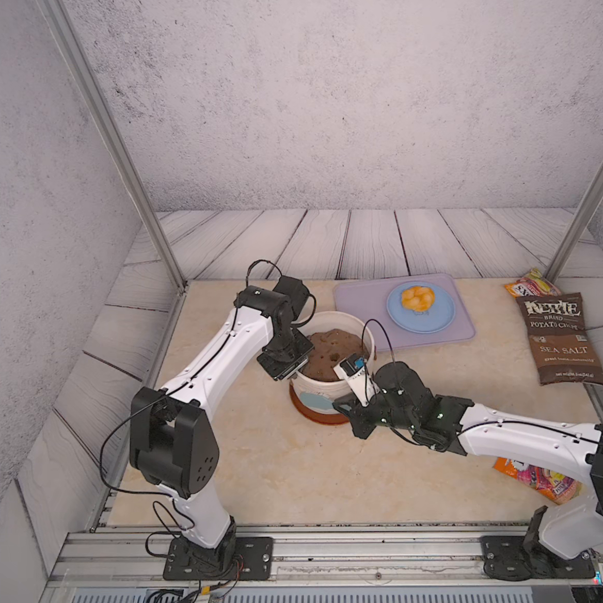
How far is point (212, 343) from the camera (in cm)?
54.4
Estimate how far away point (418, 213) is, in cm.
108.4
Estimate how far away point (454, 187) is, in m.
1.03
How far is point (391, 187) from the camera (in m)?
1.03
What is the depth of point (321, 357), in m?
0.92
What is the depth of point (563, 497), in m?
0.80
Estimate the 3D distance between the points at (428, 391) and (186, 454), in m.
0.37
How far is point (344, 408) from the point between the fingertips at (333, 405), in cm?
2.5
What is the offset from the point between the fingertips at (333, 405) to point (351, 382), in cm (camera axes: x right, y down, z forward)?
3.6, -6.1, -8.2
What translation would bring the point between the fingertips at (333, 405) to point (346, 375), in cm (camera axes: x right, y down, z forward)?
2.6, -7.4, -8.2
